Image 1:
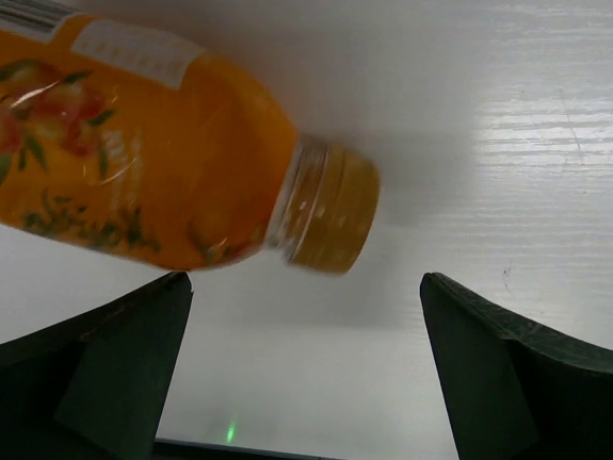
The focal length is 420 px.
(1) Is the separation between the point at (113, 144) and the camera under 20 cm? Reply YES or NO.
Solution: YES
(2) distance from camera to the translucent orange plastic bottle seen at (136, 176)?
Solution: 10.3 cm
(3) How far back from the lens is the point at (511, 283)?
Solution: 17.3 cm
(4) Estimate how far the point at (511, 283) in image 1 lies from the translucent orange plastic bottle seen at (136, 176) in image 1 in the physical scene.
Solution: 15.1 cm
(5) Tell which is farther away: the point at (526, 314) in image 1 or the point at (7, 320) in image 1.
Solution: the point at (7, 320) in image 1
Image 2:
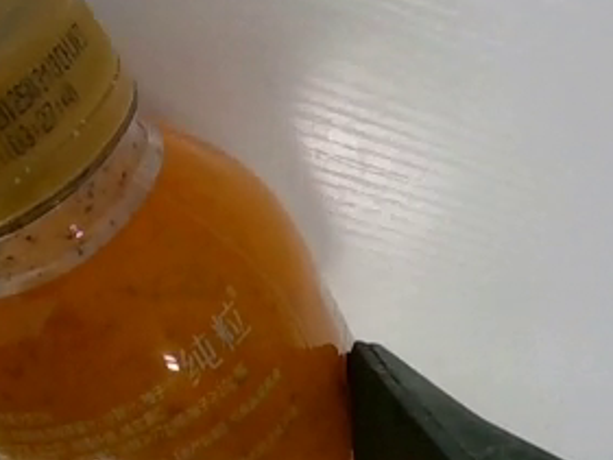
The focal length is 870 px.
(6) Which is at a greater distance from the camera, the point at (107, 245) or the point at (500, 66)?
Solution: the point at (500, 66)
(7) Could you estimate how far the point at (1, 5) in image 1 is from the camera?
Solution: 10.4 cm
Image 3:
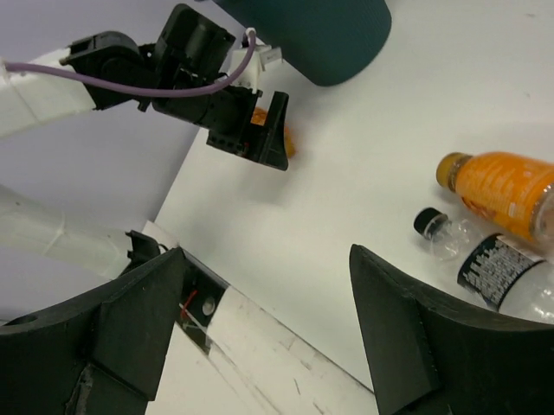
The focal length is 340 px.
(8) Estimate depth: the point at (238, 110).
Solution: 44.3 cm
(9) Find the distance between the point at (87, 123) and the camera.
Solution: 71.2 cm
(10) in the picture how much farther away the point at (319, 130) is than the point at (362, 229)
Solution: 11.8 cm
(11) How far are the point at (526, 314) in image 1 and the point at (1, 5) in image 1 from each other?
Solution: 21.1 cm
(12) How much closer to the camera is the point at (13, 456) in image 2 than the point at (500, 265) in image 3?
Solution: 13.6 cm
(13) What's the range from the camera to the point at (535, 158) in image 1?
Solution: 13.9 cm
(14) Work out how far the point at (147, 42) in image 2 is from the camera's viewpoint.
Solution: 16.6 cm
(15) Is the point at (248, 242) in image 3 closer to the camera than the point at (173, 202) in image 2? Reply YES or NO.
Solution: NO
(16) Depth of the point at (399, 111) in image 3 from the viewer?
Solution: 45.5 cm
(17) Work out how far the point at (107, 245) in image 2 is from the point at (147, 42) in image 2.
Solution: 6.1 cm
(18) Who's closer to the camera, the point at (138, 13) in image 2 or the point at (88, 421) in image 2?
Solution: the point at (88, 421) in image 2
